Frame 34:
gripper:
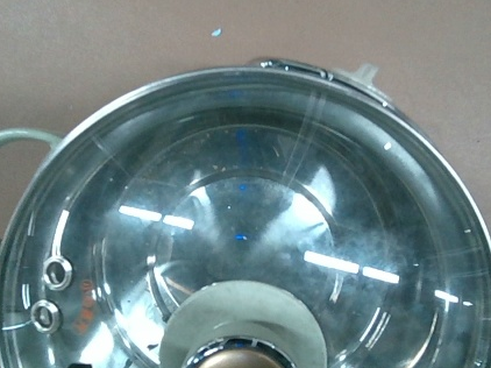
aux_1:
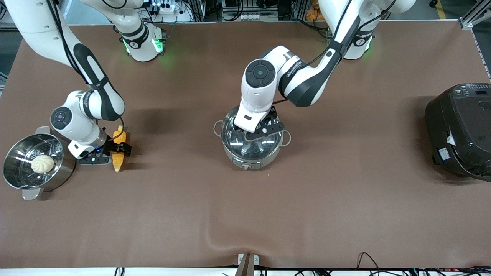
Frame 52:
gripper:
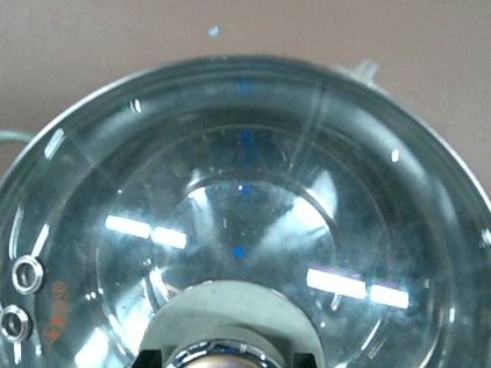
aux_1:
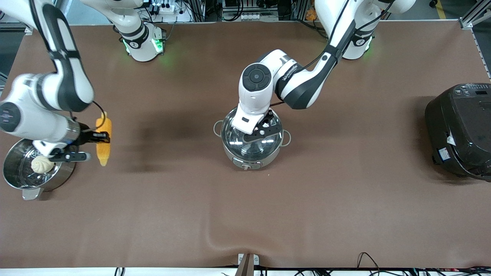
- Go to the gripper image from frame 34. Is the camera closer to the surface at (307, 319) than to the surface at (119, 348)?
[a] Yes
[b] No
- a
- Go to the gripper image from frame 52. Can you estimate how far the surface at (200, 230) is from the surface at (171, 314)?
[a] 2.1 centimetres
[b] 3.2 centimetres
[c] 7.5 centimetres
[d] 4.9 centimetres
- c
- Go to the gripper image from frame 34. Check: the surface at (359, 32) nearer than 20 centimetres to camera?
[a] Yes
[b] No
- b
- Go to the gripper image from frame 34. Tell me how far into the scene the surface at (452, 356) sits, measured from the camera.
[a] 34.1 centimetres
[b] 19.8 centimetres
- b
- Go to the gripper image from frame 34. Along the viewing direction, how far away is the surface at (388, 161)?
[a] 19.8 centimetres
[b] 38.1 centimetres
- a
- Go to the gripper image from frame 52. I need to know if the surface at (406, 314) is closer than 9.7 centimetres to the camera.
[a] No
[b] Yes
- a
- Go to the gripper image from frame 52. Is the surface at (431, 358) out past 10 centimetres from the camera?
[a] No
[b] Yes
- b
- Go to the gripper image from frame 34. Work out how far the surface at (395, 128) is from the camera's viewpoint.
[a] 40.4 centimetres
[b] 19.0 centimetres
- b
